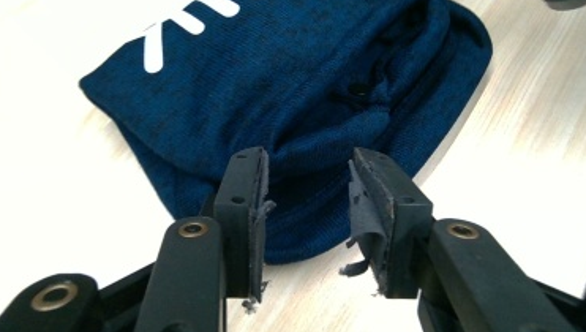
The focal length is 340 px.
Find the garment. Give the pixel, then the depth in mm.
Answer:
[316, 89], 169 mm

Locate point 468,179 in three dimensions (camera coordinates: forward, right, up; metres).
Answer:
(0.198, 0.099, -0.008)

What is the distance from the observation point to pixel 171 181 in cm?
18.4

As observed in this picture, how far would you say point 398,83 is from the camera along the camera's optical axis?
18.7 cm

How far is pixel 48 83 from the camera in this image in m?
0.228

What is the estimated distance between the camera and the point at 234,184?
0.278ft

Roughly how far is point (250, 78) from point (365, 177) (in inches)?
3.73

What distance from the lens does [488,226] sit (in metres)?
0.187

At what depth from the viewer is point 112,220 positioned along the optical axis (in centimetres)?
18.6

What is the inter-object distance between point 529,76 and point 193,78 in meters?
0.216

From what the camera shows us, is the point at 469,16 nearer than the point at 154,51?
No

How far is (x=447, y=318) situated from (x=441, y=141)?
0.461ft

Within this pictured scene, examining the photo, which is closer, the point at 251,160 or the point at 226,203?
the point at 226,203

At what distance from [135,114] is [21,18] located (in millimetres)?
181

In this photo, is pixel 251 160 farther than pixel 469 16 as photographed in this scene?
No

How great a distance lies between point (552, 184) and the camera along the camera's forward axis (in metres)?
0.197

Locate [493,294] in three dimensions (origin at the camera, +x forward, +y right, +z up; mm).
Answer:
(55, 31, -20)

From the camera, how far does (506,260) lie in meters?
0.064
